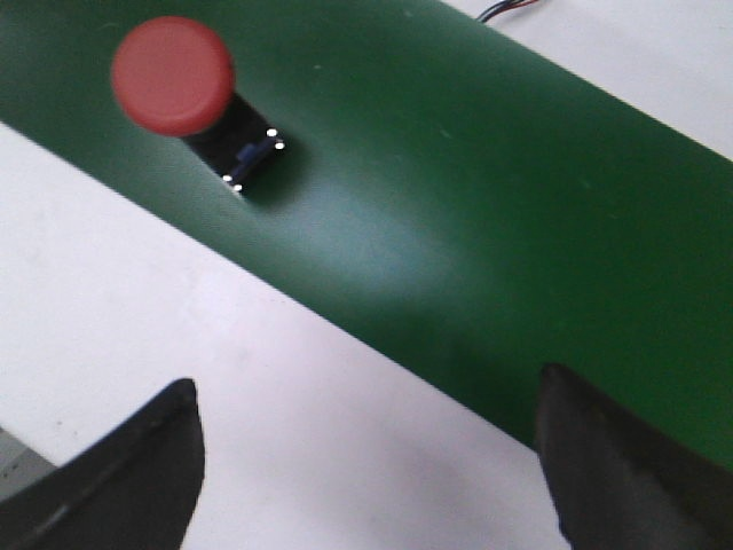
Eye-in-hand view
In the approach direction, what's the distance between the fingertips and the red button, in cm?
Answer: About 6.2 cm.
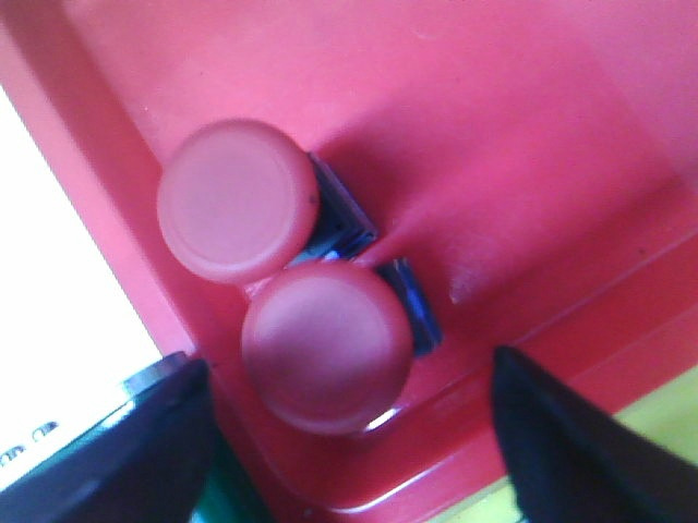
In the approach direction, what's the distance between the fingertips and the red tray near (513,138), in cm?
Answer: About 8.5 cm.
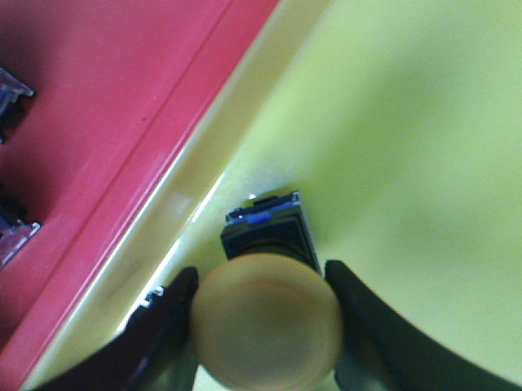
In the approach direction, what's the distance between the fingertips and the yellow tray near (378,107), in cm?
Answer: About 7.6 cm.
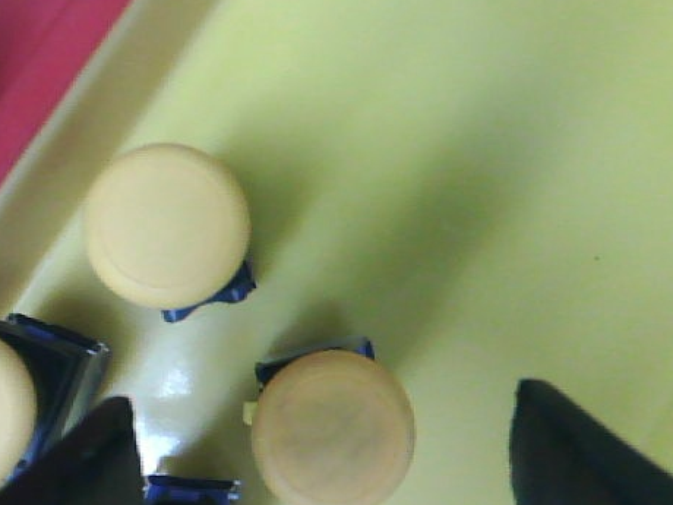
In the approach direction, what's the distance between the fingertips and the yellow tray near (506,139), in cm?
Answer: About 15.2 cm.
